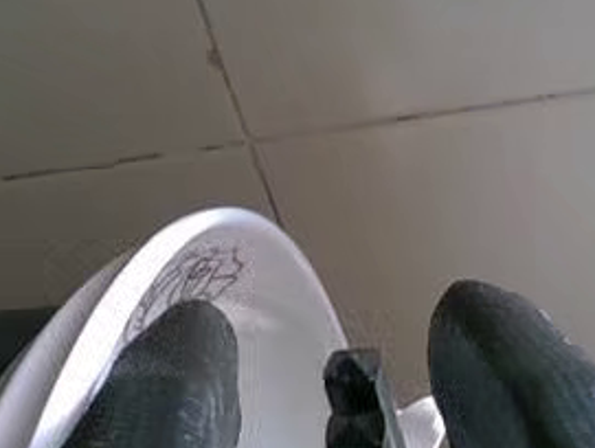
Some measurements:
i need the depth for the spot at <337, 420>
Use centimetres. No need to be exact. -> 11 centimetres
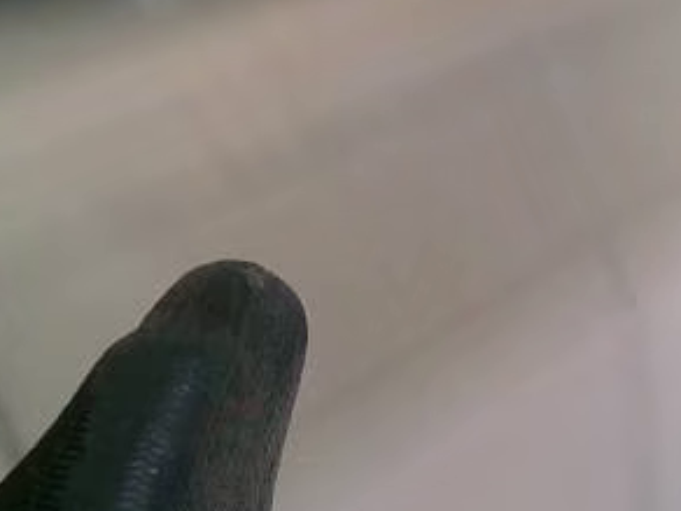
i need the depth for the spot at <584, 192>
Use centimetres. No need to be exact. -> 27 centimetres
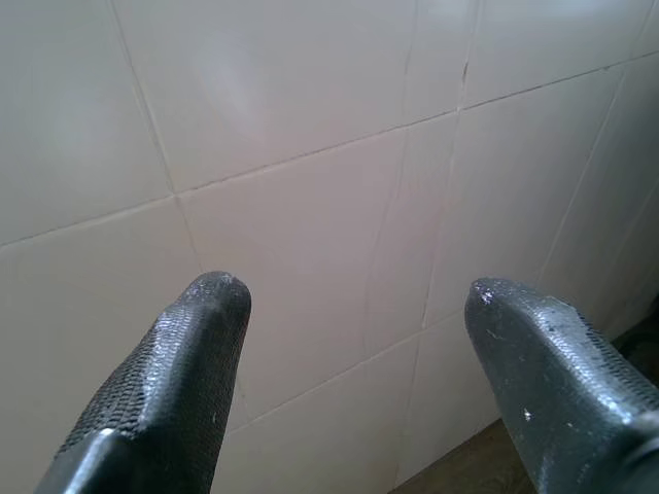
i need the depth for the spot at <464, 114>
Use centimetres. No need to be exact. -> 31 centimetres
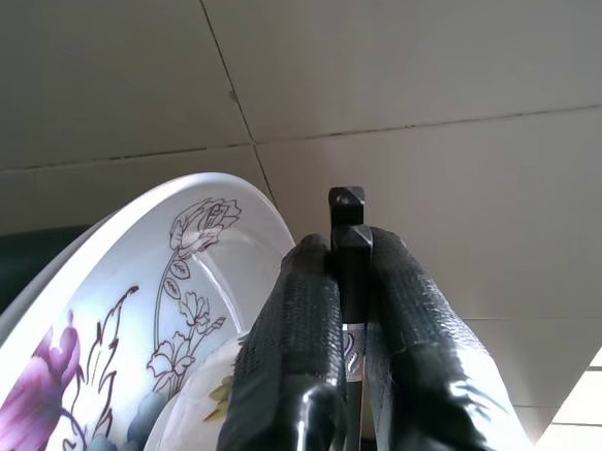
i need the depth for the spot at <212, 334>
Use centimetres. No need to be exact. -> 22 centimetres
